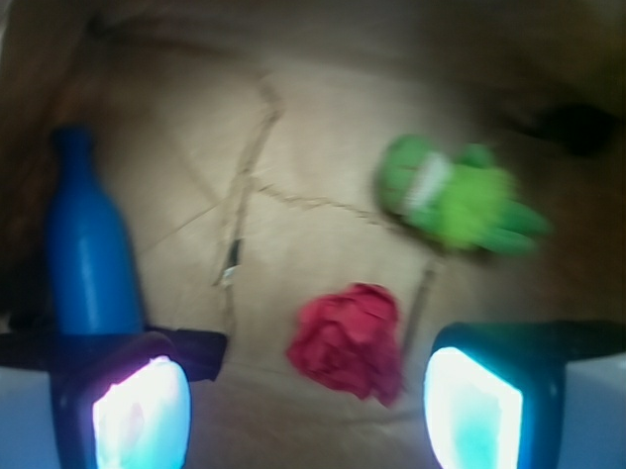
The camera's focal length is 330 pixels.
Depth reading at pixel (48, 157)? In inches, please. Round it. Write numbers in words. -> Six inches.
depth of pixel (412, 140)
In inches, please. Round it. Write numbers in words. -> Six inches.
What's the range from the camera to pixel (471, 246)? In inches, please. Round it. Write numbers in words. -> Six inches.
